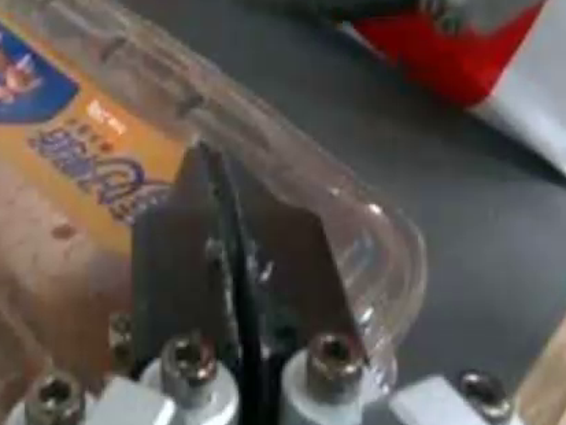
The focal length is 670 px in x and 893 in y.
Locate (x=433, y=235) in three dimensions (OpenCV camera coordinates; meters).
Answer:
(0.051, 0.006, 0.247)

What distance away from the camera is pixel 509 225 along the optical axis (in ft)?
0.865

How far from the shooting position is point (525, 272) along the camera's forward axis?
0.248m

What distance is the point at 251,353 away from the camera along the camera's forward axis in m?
0.105

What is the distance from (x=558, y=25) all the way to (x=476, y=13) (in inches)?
3.73

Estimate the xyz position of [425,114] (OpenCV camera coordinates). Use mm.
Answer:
(60, -32, 305)

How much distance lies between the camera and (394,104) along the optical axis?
0.304m

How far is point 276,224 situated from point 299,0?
91 millimetres

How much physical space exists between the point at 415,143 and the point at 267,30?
8.6 cm

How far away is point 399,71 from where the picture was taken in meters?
0.326

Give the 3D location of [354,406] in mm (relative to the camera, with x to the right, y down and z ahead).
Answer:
(9, 20, 97)

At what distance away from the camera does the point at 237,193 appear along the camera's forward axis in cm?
13.3

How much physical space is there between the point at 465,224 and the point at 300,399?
0.173 metres

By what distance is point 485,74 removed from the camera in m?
0.292

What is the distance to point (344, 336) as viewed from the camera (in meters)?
0.106

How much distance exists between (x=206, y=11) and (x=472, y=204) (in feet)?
0.470

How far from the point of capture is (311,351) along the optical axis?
0.098 m
